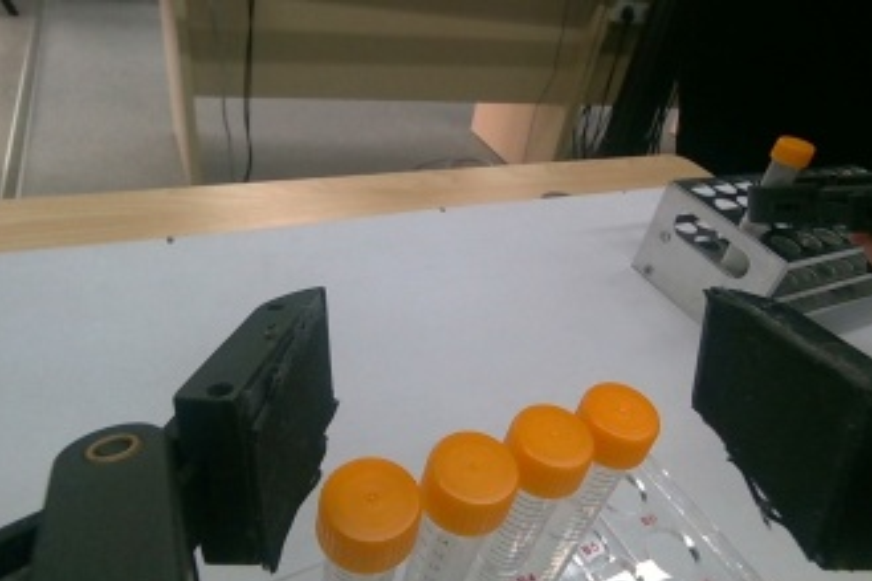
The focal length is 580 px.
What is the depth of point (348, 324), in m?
0.336
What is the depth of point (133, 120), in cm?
196.9
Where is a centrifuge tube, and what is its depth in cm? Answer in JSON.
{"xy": [367, 521], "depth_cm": 11.2}
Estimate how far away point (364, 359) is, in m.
0.317
